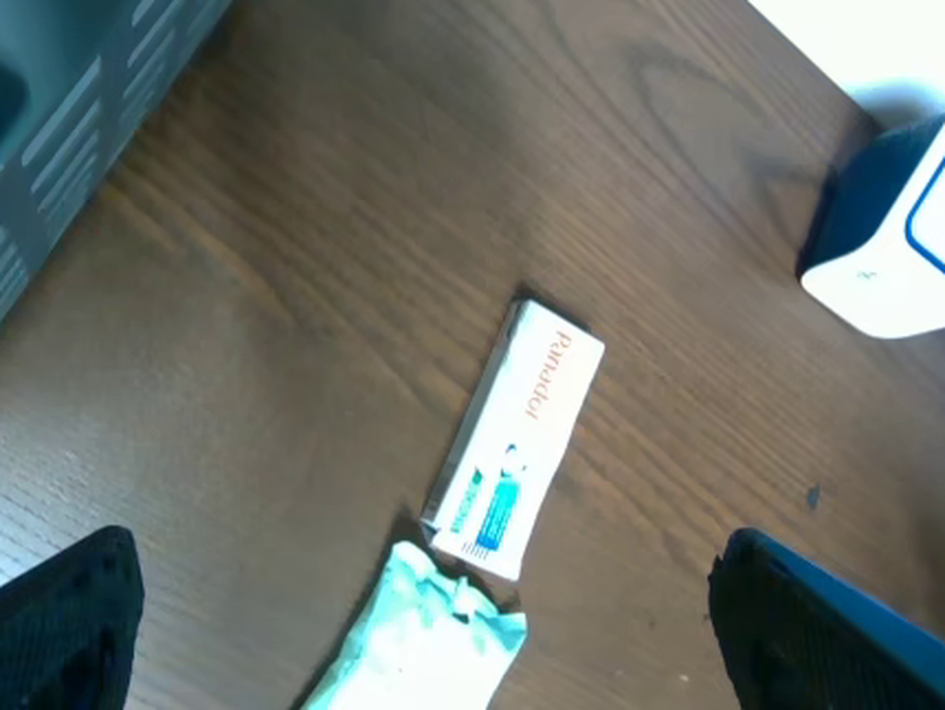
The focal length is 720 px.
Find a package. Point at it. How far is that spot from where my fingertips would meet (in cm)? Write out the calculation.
Where the fingertips would meet: at (414, 568), depth: about 9.5 cm
Package: at (530, 394), depth: about 35.5 cm
Ahead = object depth - fingertip depth = 35.5 - 9.5 = 26.0 cm
Right of the fingertips: about 5.5 cm
Down from the fingertips: about 0.5 cm
Straight-line distance = sqrt(ahead^2 + right^2 + down^2) = sqrt(26.0^2 + 5.5^2 + 0.5^2) = 26.6 cm
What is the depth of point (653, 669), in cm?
39.2
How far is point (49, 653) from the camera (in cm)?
7.7
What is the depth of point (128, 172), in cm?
32.0
